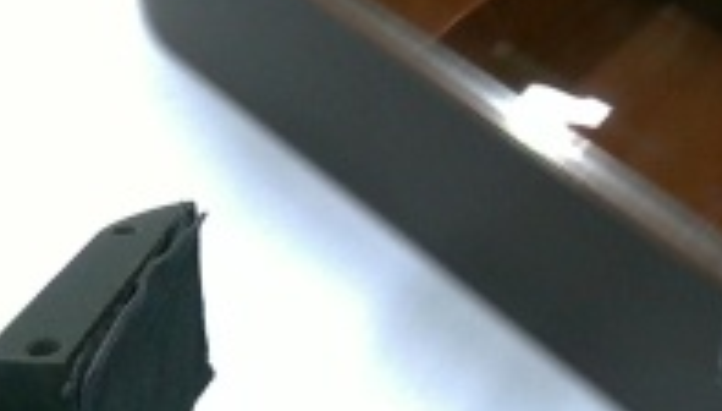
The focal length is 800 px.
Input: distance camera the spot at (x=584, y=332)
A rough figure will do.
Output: Around 0.18 meters.
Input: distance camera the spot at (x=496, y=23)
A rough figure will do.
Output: Around 0.23 meters.
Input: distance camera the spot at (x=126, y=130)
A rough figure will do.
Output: Around 0.24 meters.
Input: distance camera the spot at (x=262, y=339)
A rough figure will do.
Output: Around 0.20 meters.
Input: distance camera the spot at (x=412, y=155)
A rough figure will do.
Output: Around 0.19 meters.
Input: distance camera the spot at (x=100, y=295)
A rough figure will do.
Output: Around 0.08 meters.
